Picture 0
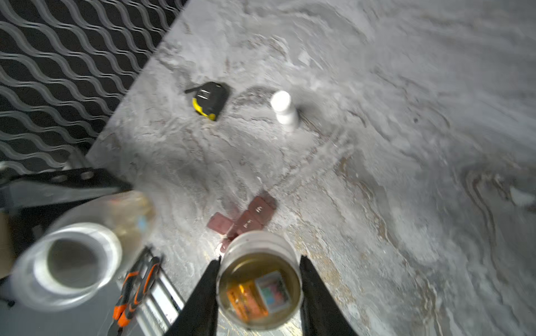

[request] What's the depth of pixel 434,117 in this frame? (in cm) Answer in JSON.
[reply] {"answer_cm": 27.2}
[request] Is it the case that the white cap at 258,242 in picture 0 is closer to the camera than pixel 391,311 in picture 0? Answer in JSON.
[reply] {"answer": true}
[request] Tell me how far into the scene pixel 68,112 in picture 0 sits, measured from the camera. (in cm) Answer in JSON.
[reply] {"answer_cm": 54.2}
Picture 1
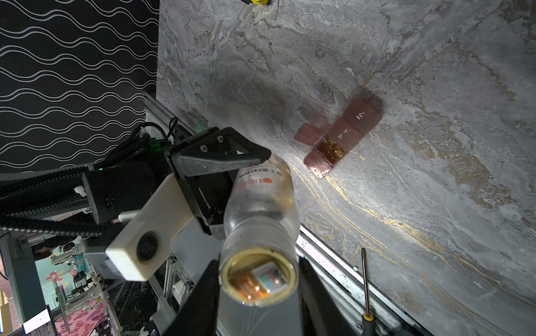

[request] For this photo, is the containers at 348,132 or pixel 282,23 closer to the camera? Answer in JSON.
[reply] {"answer": "containers at 348,132"}
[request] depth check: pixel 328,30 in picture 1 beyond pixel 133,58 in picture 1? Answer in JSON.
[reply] {"answer": false}
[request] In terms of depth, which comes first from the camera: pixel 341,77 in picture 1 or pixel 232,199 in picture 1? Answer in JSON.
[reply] {"answer": "pixel 232,199 in picture 1"}
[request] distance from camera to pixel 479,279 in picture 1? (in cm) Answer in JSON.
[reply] {"answer_cm": 21.5}
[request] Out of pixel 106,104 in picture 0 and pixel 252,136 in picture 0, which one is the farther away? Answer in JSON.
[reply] {"answer": "pixel 106,104 in picture 0"}
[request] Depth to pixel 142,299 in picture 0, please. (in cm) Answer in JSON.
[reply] {"answer_cm": 35.3}
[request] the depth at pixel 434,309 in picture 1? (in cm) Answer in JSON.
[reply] {"answer_cm": 24.7}
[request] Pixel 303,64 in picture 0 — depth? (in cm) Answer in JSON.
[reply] {"answer_cm": 37.7}
